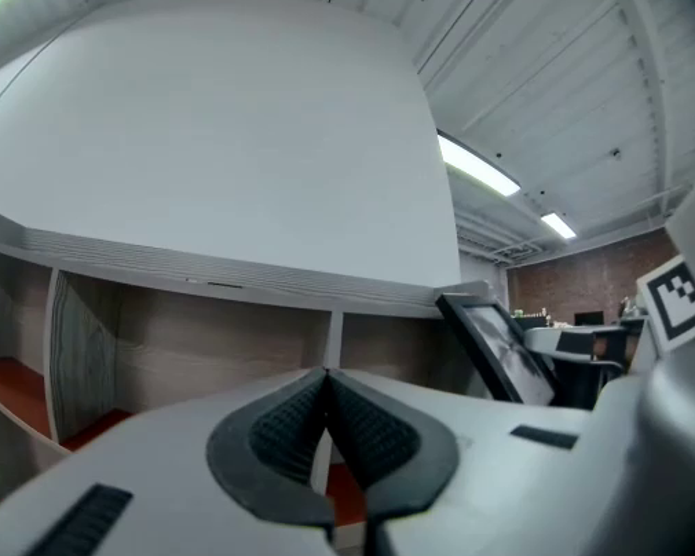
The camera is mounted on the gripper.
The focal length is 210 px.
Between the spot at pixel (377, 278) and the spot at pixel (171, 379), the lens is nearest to the spot at pixel (171, 379).
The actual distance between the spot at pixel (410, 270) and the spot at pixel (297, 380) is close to 35.2 cm.
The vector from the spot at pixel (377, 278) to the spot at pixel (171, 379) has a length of 37.2 cm.
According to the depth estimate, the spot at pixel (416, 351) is 38.6 cm from the camera.
